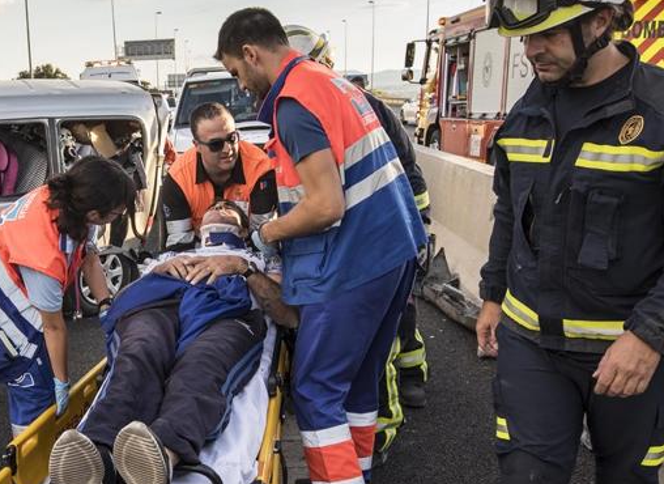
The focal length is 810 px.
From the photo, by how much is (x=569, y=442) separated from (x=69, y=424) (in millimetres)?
1937

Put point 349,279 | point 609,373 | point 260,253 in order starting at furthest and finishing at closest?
point 260,253, point 349,279, point 609,373

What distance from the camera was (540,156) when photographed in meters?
2.49

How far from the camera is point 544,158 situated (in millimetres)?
2478

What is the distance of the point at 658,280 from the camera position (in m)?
2.37

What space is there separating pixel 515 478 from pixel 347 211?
3.81ft

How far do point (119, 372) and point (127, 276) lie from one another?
4.30 m

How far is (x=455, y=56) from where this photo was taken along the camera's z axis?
14836 millimetres

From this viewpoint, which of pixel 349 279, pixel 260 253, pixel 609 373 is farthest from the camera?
pixel 260 253

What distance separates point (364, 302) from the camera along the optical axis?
3104mm

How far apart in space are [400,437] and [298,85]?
209 cm

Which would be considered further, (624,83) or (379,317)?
(379,317)

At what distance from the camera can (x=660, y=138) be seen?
2.30 meters

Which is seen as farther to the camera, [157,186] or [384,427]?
[157,186]

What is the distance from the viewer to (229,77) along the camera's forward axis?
43.0 ft

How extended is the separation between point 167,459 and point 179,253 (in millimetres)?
1364

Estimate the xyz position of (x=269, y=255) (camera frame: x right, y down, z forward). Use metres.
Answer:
(-0.29, 0.06, 3.69)

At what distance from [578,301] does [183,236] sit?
2.27m

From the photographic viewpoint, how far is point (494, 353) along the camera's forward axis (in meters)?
2.82

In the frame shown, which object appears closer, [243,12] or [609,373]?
[609,373]

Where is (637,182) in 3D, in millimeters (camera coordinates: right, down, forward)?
(846, -163, 2327)

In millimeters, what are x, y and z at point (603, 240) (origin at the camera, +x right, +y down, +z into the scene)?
(756, -3, 2329)

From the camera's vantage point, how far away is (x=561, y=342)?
2.42 metres
